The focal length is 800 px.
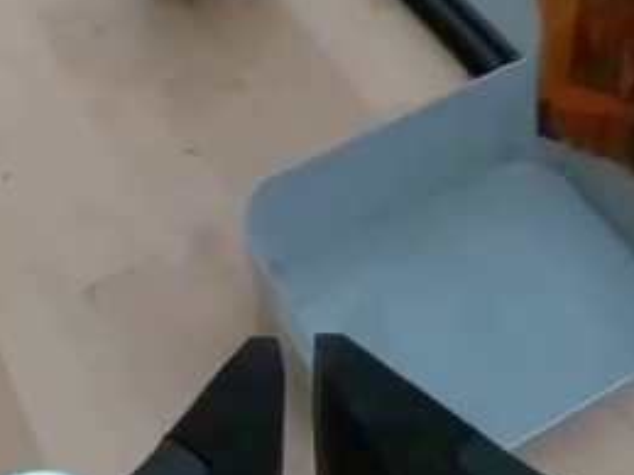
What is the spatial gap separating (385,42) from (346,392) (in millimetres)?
419

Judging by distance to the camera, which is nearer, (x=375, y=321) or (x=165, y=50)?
(x=375, y=321)

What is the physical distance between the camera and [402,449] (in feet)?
0.240

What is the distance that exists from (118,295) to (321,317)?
100 millimetres

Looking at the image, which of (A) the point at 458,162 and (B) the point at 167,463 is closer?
(B) the point at 167,463

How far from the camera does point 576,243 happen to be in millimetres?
414

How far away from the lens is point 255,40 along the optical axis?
1.563 feet

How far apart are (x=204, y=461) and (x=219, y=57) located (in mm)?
422

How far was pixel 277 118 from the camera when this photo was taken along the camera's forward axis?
0.447 metres

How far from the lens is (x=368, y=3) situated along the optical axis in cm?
49.7

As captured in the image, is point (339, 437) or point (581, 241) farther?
point (581, 241)

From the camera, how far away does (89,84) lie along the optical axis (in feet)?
1.482

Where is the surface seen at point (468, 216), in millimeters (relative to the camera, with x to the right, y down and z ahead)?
(76, -11, 419)

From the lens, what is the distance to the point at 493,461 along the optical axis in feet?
0.236

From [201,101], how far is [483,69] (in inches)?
6.31

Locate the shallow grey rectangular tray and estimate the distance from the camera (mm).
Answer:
(505,285), 400 mm

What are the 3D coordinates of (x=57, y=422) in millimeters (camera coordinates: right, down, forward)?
(-118, 84, 349)

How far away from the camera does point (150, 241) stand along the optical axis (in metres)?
0.401
